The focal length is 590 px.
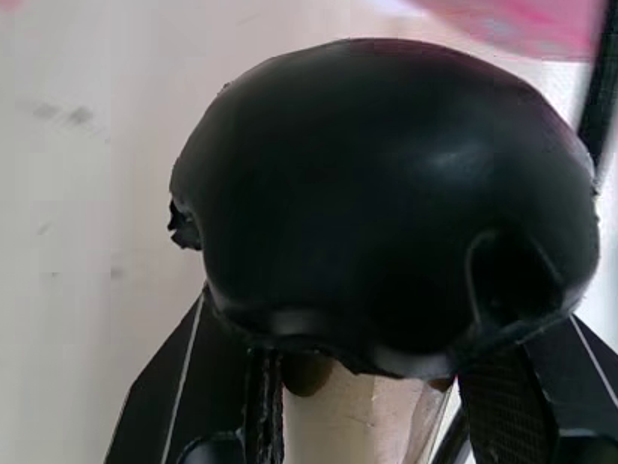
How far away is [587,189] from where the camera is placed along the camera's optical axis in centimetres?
6.4

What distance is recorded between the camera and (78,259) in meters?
0.150

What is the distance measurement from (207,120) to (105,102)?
0.335 ft

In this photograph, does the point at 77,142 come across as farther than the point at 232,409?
Yes

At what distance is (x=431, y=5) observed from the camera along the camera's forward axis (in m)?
0.184

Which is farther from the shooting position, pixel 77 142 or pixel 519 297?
pixel 77 142

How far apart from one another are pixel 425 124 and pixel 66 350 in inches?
4.81

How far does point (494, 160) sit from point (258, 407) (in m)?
0.037

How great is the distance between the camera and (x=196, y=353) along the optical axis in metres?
0.069

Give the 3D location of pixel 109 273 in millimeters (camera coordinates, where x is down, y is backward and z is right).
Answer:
(11, -156, -54)

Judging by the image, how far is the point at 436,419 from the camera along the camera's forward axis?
9.0cm

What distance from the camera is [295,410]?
0.280ft

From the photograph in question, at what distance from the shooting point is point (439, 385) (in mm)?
79

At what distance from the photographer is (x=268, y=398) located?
7.2 cm

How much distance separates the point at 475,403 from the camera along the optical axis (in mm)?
83

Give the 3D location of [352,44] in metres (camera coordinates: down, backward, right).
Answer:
(-0.022, -0.068, 0.005)

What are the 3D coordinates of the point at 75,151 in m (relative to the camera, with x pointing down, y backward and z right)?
(-0.021, -0.150, -0.061)

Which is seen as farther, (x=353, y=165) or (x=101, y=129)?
(x=101, y=129)

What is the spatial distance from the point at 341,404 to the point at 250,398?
0.71 inches

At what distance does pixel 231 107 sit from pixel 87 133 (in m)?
0.102
